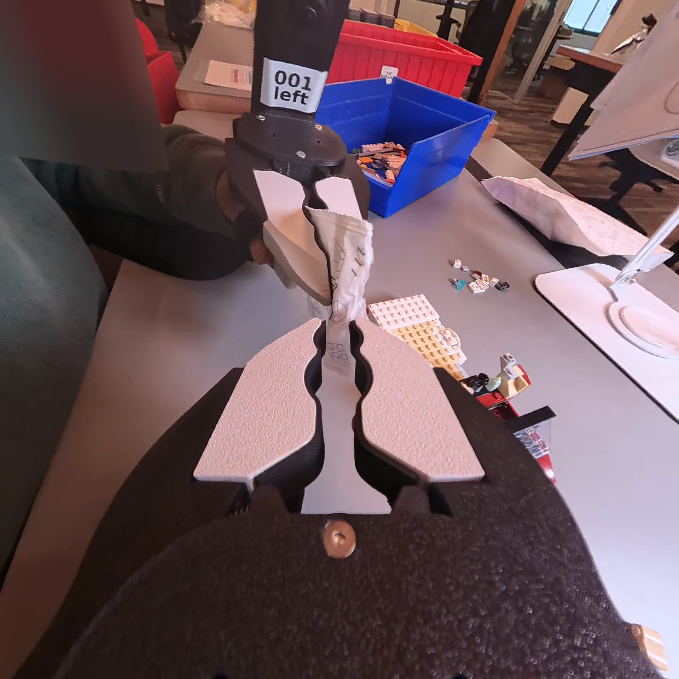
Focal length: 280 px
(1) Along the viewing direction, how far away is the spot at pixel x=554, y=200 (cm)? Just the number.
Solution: 41.4
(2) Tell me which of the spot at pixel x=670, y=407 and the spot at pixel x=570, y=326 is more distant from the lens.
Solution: spot at pixel x=570, y=326
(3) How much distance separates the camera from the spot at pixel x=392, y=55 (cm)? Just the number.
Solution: 64.9
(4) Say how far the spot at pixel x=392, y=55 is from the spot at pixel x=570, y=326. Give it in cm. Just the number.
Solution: 72.3
